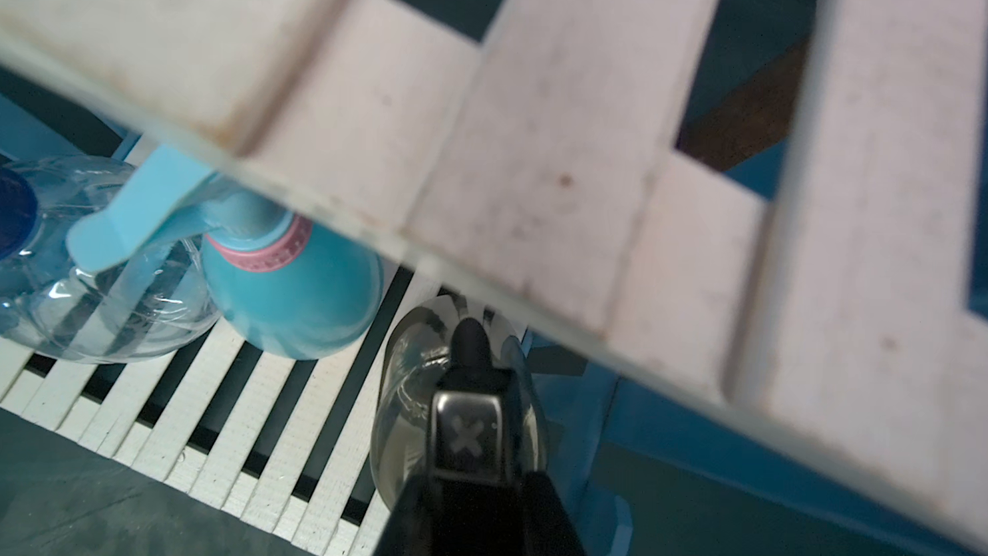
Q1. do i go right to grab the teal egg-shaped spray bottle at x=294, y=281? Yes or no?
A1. no

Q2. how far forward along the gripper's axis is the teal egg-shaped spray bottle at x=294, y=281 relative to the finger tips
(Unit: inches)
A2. 3.2 inches

